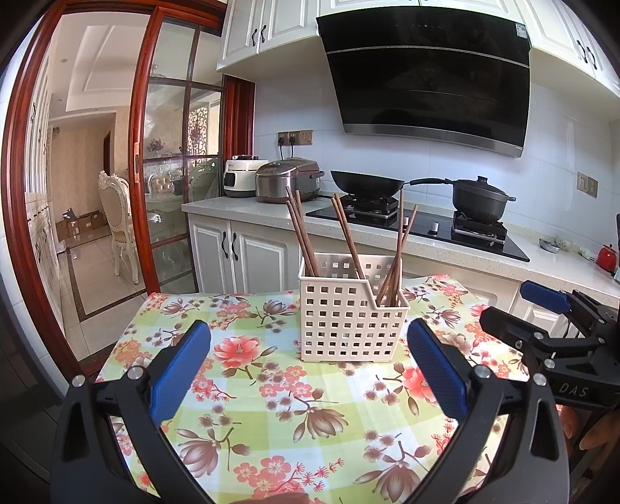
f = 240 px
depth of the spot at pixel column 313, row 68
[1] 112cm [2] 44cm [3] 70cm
1
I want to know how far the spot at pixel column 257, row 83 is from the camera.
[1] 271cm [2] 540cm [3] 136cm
3
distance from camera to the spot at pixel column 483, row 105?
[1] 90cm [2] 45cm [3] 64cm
3
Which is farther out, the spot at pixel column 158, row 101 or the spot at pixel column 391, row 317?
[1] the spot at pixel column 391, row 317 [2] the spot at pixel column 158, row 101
2
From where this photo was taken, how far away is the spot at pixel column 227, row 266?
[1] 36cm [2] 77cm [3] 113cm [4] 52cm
3
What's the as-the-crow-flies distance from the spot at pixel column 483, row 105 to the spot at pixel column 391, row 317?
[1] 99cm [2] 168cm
1
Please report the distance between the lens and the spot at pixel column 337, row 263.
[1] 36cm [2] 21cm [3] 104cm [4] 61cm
1
